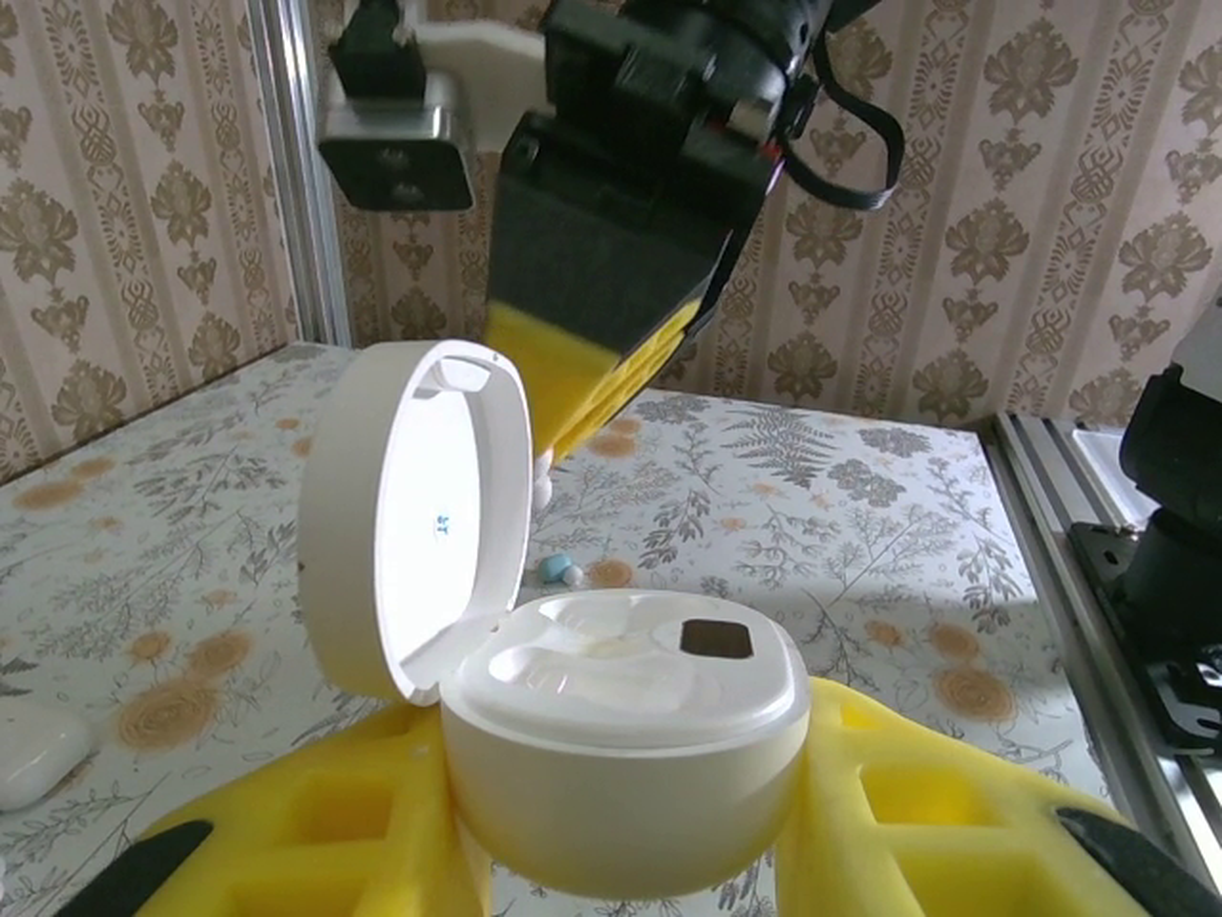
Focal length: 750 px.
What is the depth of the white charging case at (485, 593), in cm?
7.0
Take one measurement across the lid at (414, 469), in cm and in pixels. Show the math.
Real span ≈ 3.7 cm
Endpoints: (414, 342), (414, 702)
Apparent span = 702 - 342 = 360 px
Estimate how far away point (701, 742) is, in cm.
6.4
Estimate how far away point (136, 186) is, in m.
0.616
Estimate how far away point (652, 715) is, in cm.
6.6
